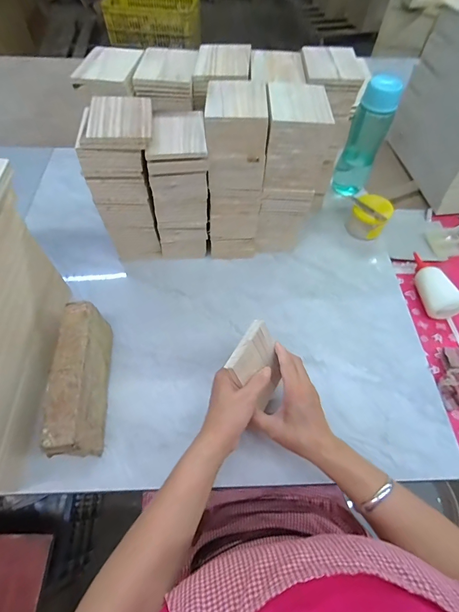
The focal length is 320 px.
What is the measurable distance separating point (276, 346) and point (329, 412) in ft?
0.491

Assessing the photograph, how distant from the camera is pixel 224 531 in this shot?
0.452 meters

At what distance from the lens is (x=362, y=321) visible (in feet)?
1.970

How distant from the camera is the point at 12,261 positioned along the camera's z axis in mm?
426

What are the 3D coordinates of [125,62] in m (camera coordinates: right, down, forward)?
(-0.168, -0.394, 0.513)

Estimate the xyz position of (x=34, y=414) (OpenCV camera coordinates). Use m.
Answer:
(-0.296, 0.164, 0.481)

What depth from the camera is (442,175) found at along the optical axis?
2.340ft

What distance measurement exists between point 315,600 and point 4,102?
1.373 meters

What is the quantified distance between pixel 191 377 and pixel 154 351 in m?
0.081

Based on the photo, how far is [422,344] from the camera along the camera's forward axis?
583 millimetres

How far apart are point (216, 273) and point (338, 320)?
25.4 centimetres

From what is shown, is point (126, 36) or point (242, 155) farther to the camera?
point (126, 36)

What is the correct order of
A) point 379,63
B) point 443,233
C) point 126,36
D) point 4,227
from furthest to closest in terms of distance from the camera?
1. point 126,36
2. point 379,63
3. point 443,233
4. point 4,227

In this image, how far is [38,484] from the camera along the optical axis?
446 mm

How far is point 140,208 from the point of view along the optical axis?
0.544 m

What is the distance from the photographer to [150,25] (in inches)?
85.11

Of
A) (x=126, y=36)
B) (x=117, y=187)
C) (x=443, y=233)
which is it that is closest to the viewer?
(x=117, y=187)

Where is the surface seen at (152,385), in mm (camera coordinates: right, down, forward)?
(-127, 130, 522)

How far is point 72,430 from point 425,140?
0.937 metres

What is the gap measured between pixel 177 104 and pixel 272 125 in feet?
0.575

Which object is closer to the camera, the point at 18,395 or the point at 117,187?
the point at 18,395

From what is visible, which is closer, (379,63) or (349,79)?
(349,79)

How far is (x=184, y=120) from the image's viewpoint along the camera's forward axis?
19.49 inches
